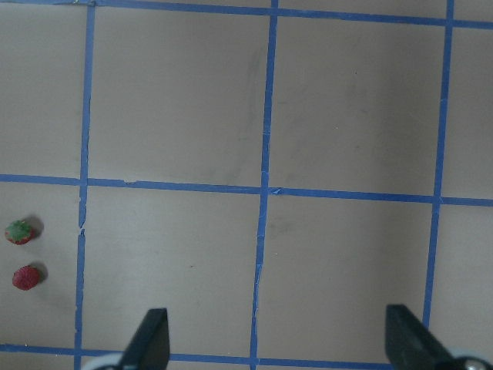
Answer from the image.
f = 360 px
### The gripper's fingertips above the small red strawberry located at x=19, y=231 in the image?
No.

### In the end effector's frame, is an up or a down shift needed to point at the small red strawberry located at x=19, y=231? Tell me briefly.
It's down.

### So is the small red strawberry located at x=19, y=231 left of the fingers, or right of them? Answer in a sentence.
Relative to my fingers, the small red strawberry located at x=19, y=231 is on my left.

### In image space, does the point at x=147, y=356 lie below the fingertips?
Yes.

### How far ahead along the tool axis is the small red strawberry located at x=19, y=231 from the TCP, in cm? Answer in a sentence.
Along the gripper's pointing direction, the small red strawberry located at x=19, y=231 lies ahead of the fingertips by 29.2 centimetres.

